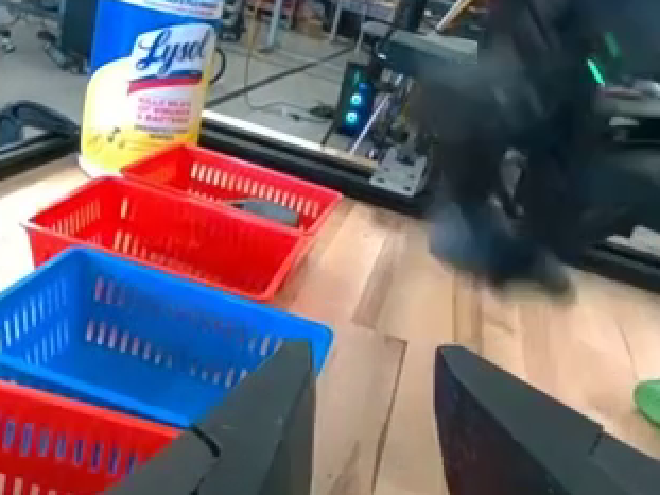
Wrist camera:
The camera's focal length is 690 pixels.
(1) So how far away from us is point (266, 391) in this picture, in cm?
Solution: It's 8.6 centimetres away.
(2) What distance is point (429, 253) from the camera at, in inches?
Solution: About 26.1 inches.
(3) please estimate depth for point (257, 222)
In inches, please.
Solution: I'd say 18.8 inches.
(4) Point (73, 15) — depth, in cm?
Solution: It's about 373.3 centimetres away.
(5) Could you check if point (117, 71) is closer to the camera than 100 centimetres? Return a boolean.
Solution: True
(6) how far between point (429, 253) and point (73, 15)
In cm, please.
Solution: Roughly 365.1 centimetres in a straight line.
